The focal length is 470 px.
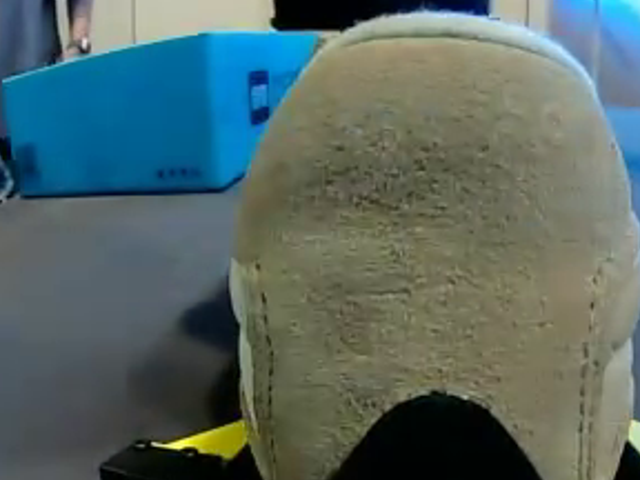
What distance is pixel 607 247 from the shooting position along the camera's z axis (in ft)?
0.23

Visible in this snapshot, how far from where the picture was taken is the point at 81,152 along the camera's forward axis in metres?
0.44

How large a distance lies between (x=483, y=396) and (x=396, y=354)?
0.02 m

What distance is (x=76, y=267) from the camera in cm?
29.6

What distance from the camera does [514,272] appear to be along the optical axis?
0.07 metres

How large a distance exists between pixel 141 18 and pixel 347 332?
2.71m

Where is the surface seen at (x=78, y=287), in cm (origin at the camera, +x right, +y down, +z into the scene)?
(-15.4, 2.9, 26.8)

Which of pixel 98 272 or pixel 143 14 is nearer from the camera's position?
pixel 98 272

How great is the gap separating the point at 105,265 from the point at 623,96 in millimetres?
2224

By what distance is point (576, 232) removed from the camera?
0.07 meters

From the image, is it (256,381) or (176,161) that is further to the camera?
(176,161)

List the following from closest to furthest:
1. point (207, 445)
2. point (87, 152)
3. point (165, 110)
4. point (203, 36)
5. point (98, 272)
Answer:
1. point (207, 445)
2. point (98, 272)
3. point (203, 36)
4. point (165, 110)
5. point (87, 152)

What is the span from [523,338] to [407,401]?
2.1 centimetres

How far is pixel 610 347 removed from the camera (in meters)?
0.07

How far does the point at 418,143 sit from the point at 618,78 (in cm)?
226.3

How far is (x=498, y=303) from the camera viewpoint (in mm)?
70

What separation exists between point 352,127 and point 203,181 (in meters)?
0.36

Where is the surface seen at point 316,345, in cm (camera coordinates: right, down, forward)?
(-0.1, 1.8, 7.8)

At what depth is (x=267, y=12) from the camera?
2.61 metres

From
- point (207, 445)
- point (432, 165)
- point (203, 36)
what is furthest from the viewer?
point (203, 36)

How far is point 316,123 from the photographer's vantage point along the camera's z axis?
7.8cm

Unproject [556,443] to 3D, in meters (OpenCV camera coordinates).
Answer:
(0.038, 0.035, 0.066)

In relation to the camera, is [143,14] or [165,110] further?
[143,14]
